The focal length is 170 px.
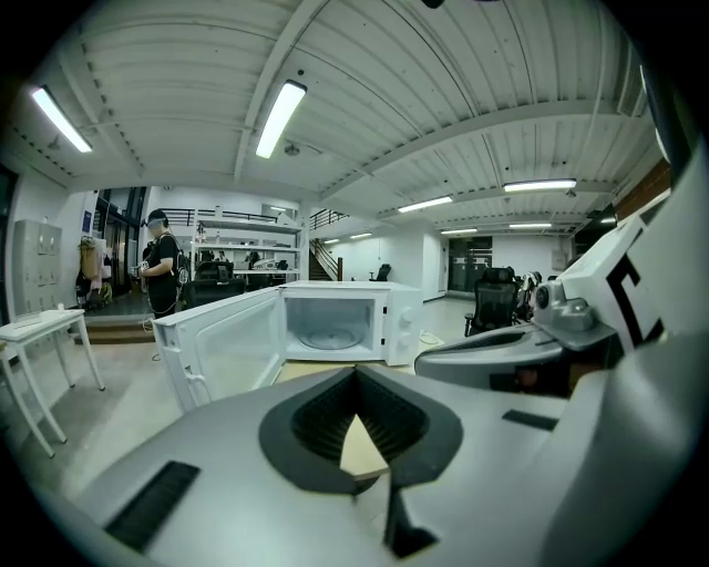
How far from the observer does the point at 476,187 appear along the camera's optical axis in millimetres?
2830

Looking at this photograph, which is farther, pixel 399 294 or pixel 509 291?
pixel 509 291

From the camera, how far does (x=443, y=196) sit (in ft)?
9.179

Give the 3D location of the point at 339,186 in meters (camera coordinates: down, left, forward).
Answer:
(-2.009, 0.282, 3.183)

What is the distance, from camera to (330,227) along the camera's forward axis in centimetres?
603.5

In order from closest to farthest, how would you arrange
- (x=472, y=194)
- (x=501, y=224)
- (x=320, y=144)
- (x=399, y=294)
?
(x=399, y=294)
(x=320, y=144)
(x=472, y=194)
(x=501, y=224)

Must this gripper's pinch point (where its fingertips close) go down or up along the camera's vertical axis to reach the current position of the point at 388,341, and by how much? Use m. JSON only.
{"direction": "down", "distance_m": 0.130}

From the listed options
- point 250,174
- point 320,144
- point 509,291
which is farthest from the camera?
point 250,174

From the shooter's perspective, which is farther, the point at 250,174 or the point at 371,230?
the point at 371,230

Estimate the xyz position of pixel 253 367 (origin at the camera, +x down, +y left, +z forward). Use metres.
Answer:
(0.187, 0.222, 0.316)

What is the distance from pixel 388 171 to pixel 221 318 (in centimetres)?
342.0

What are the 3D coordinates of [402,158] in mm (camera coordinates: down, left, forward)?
(-1843, -732, 2089)

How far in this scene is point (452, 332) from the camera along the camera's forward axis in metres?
2.841

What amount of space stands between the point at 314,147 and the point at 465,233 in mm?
5314

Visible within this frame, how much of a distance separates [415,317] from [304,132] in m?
2.633

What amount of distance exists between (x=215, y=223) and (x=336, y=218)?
4.379 metres

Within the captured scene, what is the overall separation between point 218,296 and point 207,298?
0.289 feet

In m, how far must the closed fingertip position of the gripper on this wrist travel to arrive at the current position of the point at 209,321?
0.228

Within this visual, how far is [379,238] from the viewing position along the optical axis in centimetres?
552.5

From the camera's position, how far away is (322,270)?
21.647ft

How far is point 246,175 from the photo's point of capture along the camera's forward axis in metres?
2.618

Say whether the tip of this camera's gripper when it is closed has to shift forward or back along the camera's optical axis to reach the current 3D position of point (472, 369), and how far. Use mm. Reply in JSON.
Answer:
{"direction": "back", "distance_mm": 22}

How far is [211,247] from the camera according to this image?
7.238ft

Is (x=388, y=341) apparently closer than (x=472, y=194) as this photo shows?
Yes

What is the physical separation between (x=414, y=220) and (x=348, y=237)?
2510 mm

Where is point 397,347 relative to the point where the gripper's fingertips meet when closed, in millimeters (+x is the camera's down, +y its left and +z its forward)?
(146, -129, 383)

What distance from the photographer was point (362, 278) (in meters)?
6.062
